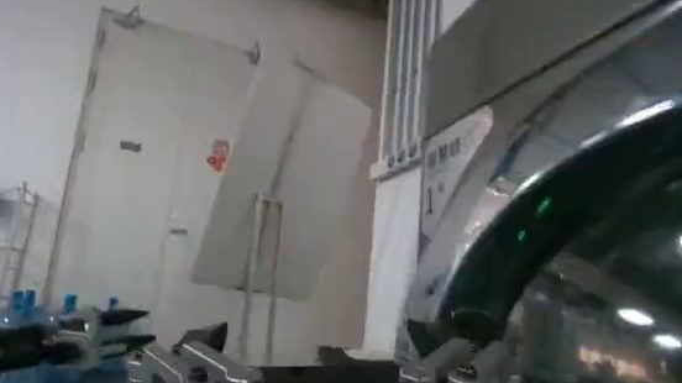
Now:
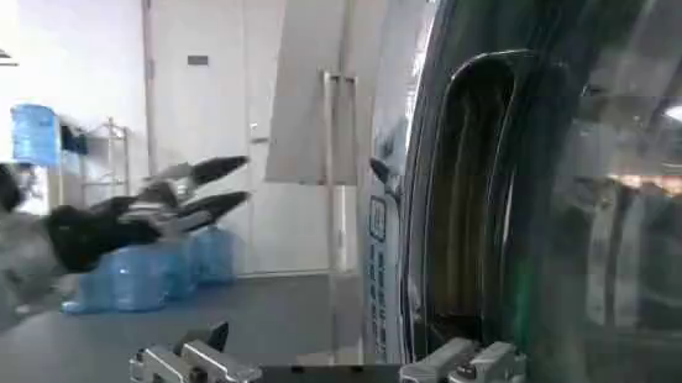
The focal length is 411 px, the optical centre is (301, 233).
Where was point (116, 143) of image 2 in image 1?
[24, 209]
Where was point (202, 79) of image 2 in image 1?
[130, 163]
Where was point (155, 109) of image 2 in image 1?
[75, 182]
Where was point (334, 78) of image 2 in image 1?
[265, 202]
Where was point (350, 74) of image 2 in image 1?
[279, 201]
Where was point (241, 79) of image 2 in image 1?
[169, 172]
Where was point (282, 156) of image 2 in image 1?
[211, 260]
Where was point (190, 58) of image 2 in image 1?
[123, 143]
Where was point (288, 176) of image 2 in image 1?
[212, 279]
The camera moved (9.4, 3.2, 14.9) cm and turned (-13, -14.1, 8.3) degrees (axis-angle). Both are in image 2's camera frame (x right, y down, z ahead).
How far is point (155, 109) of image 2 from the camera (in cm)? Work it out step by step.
In image 1: (75, 182)
Lens distortion: small
With the camera's turn undone = (75, 182) rotated by (13, 14.1, -8.3) degrees = (175, 118)
Parallax in x = 175 - 155 = 20 px
Pixels from centre = 175 - 301 = -126 px
Depth = (focal length * move right - pixels from centre * move ahead) / parallax = (411 * 9.4 - (-126) * 14.9) / 20 = (3863.4 - (-1877.4)) / 20 = 5740.8 / 20 = 287.0 cm
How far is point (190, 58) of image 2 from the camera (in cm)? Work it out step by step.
In image 1: (123, 143)
Lens distortion: small
With the camera's turn undone = (123, 143) rotated by (13, 14.1, -8.3) degrees = (208, 70)
Parallax in x = 208 - 190 = 18 px
Pixels from centre = 208 - 301 = -93 px
Depth = (focal length * move right - pixels from centre * move ahead) / parallax = (411 * 9.4 - (-93) * 14.9) / 18 = (3863.4 - (-1385.7)) / 18 = 5249.1 / 18 = 291.6 cm
